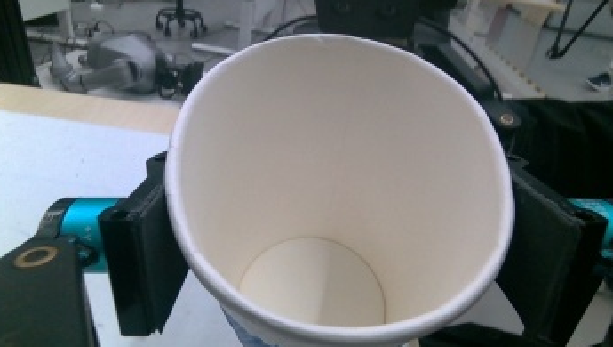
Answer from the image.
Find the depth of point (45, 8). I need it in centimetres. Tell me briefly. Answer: Point (45, 8) appears at a camera distance of 203.1 cm.
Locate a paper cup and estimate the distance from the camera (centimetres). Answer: (338, 201), 14.3 cm
